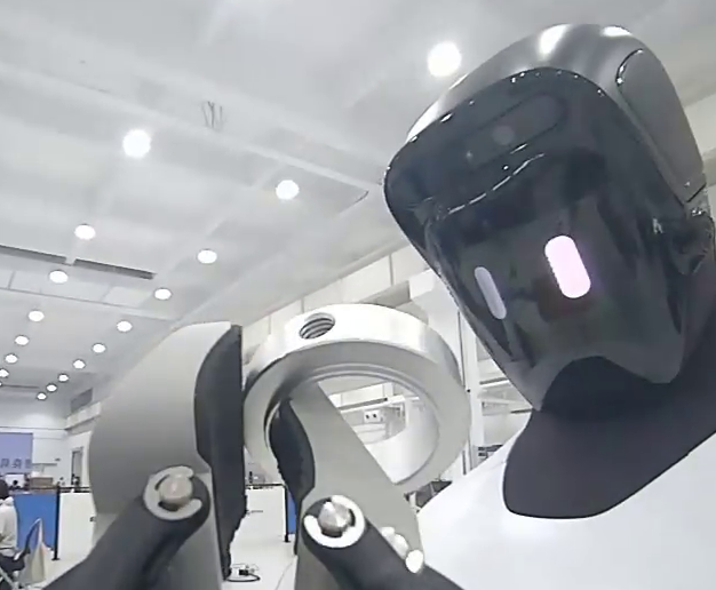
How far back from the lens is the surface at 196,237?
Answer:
~709.1 centimetres.
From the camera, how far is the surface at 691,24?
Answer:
~492.4 centimetres.
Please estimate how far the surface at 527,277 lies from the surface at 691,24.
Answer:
~560.0 centimetres.
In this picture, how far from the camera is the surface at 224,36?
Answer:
~470.7 centimetres.
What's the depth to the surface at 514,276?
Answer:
~36.3 centimetres.
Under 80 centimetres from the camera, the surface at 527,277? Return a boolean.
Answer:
True
